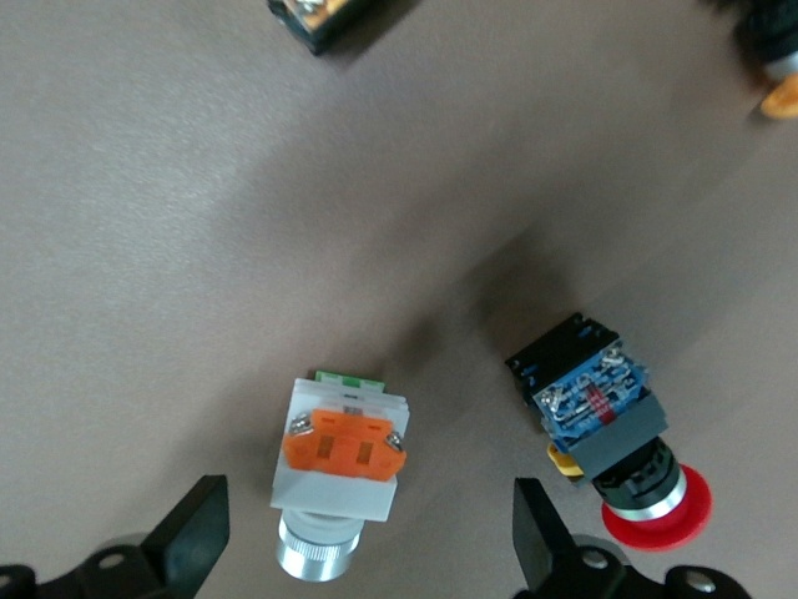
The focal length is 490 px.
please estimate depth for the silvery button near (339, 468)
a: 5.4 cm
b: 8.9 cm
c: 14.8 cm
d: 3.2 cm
c
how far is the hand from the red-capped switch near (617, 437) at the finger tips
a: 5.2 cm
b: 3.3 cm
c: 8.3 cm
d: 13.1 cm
c
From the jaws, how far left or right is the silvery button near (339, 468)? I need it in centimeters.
0.9 cm left
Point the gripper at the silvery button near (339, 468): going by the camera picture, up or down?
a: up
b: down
a
